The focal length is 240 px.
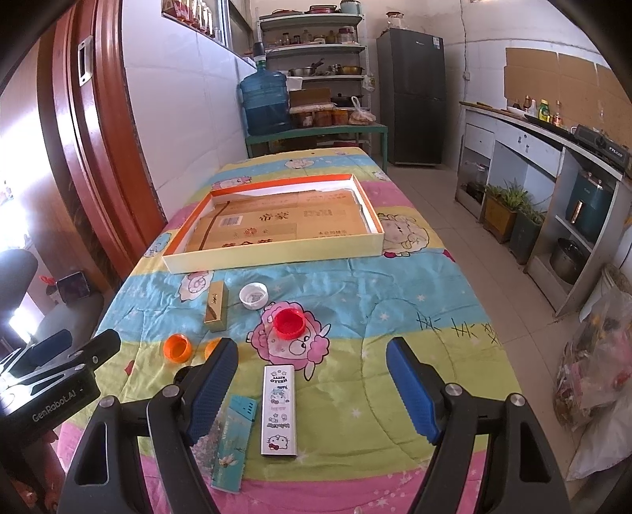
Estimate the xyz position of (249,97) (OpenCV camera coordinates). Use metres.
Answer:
(-0.354, -0.993, 1.040)

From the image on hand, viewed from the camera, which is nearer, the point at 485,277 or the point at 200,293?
the point at 200,293

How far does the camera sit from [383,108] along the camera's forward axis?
1.90m

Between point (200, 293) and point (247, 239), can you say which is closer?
point (200, 293)

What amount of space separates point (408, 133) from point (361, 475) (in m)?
2.51

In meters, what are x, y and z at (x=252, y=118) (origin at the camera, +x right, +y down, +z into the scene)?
(-0.347, -0.901, 1.144)

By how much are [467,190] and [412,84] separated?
1.17 metres

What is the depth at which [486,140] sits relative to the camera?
1.01 m

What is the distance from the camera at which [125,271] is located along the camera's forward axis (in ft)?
1.41

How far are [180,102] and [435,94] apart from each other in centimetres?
229.5

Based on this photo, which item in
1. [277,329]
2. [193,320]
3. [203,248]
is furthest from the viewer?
[203,248]

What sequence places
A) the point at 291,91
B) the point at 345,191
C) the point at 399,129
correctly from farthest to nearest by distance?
the point at 399,129 → the point at 291,91 → the point at 345,191

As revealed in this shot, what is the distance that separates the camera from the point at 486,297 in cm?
87.3

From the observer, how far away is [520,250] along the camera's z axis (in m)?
0.95

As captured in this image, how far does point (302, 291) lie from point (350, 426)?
0.15 meters

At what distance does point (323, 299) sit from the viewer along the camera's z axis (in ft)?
0.83

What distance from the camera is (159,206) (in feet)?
1.43

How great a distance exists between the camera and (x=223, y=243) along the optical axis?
1.147ft

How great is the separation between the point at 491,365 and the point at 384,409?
0.11m

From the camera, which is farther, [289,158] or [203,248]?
[289,158]

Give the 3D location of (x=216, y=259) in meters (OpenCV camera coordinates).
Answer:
(-0.125, -0.022, 0.296)

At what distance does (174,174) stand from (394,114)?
2.12m

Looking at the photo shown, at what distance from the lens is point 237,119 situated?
1.01 m
